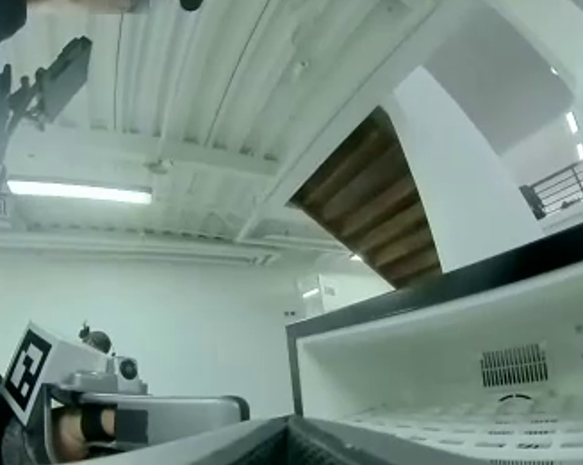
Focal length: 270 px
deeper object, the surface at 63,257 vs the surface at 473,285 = the surface at 63,257
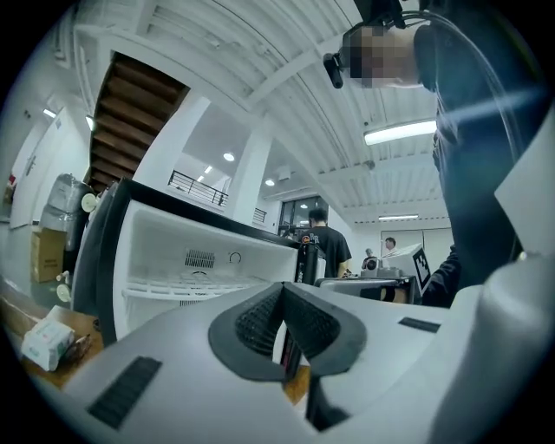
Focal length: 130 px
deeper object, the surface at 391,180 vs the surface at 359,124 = the surface at 391,180
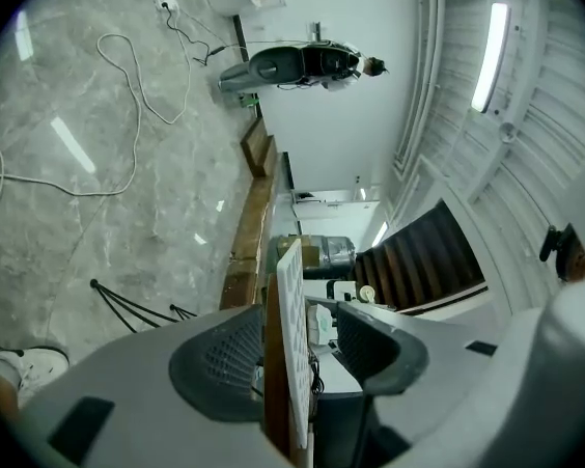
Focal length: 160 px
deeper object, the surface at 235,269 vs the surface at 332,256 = the surface at 332,256
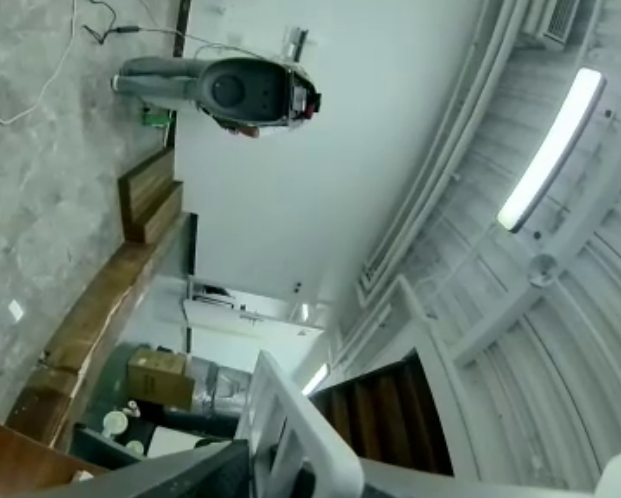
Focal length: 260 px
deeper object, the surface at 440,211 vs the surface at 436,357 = the surface at 440,211
